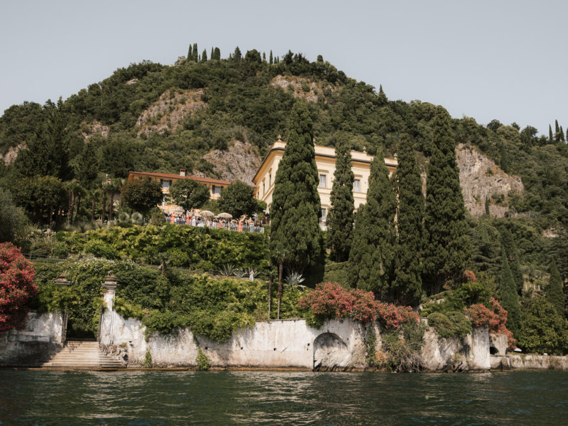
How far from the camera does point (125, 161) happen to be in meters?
70.4

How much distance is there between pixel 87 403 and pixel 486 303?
2690cm

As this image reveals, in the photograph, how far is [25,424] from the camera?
35.0ft

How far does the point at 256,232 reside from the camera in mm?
34603

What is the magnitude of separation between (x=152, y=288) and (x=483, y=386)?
1710cm

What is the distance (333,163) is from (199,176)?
37.3 m

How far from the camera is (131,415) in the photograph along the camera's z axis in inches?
480

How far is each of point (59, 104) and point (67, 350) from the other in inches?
1240

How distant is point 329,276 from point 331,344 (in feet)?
21.9

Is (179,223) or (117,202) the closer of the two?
(179,223)

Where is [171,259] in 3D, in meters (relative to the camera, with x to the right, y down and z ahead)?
(-7.10, 2.91, 29.42)

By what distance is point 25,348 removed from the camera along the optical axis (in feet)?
69.8

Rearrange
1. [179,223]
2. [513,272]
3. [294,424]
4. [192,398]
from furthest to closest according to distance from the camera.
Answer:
[513,272]
[179,223]
[192,398]
[294,424]

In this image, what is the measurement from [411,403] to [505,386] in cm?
885

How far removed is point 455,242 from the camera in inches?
1307

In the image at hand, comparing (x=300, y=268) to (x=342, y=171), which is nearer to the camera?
(x=300, y=268)

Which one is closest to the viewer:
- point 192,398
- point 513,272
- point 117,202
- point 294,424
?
point 294,424

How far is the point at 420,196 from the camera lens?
33933 mm

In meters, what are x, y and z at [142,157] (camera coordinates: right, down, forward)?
(-23.05, -8.99, 76.35)

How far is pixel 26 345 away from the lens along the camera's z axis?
2131cm

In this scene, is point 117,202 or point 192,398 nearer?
point 192,398

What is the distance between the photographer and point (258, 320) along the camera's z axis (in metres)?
26.5

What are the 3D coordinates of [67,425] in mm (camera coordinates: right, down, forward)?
(-5019, 4939, 10831)
